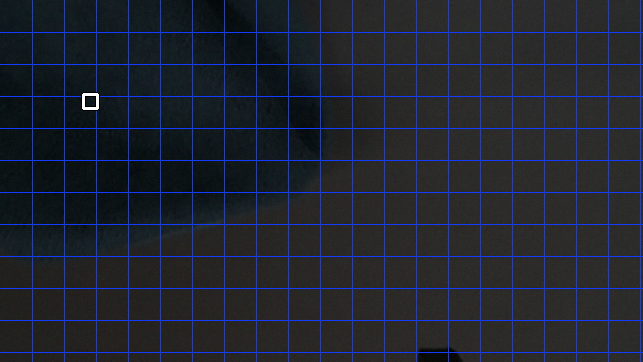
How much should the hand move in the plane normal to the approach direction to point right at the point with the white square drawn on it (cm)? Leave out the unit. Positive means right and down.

[-5.2, -3.6]

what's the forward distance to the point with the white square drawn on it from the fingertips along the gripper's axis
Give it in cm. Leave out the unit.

15.1

